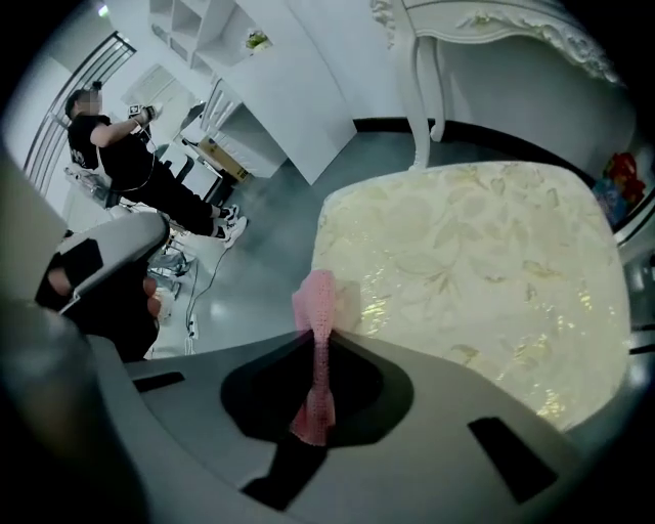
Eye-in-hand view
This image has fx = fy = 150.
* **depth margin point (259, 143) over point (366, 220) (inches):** 37.0
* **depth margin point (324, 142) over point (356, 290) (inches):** 28.8
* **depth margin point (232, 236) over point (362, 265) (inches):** 40.1
